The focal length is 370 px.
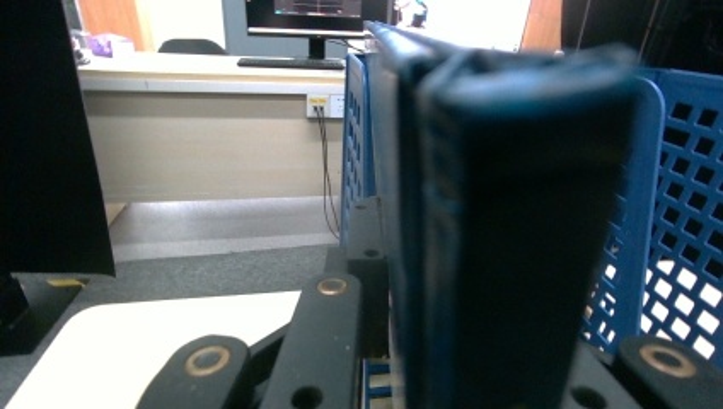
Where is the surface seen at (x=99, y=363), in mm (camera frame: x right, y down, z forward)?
(-244, 148, 341)

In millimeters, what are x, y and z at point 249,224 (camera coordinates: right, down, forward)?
(-566, 98, 1867)

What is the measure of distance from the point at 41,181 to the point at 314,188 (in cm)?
90.5

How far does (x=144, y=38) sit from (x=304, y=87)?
192.6 cm

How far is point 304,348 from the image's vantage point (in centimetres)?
6.0

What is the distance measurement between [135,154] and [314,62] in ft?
2.76

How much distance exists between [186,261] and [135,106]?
25.56 inches

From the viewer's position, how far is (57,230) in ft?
3.67

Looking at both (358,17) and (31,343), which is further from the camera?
(358,17)

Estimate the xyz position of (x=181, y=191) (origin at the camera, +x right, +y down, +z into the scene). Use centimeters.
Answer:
(-73.5, -5.3, 150.2)

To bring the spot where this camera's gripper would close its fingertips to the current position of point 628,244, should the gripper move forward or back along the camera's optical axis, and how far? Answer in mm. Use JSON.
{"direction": "forward", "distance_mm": 110}

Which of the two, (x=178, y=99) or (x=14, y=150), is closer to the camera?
(x=14, y=150)

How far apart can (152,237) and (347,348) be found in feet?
6.31

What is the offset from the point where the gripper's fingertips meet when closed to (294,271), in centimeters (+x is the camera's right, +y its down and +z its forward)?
(-29.6, 27.6, 144.9)

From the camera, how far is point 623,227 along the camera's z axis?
22.9 cm

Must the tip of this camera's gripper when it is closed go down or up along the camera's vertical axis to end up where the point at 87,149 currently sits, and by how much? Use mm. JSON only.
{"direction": "up", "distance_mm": 160}

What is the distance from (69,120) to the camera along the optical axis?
97.2 cm

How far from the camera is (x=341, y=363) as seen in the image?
5.8 centimetres

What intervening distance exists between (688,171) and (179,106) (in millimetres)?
1441

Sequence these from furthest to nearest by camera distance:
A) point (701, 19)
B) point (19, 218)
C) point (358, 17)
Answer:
point (358, 17)
point (701, 19)
point (19, 218)

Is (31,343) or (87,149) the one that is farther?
(31,343)

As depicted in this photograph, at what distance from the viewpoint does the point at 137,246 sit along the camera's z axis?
164.3cm

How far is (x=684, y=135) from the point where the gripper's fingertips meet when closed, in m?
0.29

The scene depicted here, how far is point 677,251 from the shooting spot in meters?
0.28

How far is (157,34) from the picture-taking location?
2.65 metres

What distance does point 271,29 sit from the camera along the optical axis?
1.70 metres

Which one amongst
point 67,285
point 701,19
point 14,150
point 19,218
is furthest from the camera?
point 67,285
